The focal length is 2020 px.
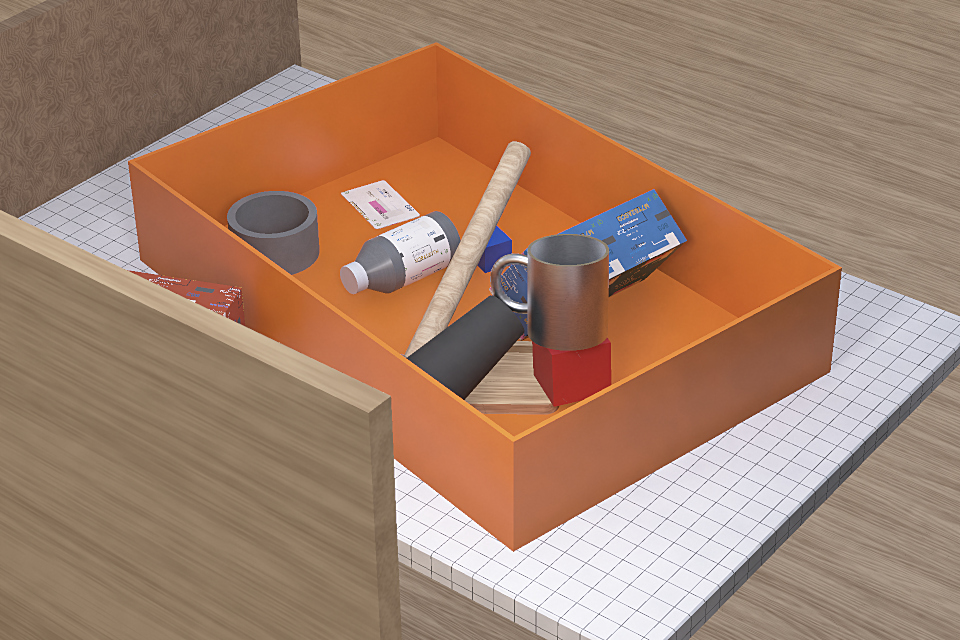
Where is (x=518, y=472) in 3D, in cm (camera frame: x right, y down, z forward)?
(3.2, 12.7, 168.5)

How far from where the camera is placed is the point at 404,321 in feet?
6.593

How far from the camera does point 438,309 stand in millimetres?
1915

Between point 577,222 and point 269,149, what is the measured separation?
1.107 ft

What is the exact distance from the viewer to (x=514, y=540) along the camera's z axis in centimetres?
172.4

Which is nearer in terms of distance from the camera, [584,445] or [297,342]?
[584,445]

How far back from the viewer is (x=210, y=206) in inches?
84.02

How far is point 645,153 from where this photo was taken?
412.7cm

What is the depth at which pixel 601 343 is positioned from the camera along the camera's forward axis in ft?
6.082

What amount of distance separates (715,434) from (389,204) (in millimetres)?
514

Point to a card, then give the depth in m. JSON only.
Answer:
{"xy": [380, 204], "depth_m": 2.190}

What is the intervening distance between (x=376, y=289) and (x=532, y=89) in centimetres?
238.1

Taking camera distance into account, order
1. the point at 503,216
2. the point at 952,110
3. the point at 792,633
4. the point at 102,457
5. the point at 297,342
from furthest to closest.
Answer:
the point at 952,110 > the point at 792,633 > the point at 503,216 > the point at 297,342 > the point at 102,457

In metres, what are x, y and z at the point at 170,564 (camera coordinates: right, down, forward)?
(-0.210, 0.166, 1.368)

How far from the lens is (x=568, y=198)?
2158 mm

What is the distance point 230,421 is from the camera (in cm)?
124.1

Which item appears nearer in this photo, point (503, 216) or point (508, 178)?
point (508, 178)

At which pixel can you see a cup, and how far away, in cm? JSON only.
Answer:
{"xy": [470, 346], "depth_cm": 181.9}

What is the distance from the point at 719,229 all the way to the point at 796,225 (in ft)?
6.413
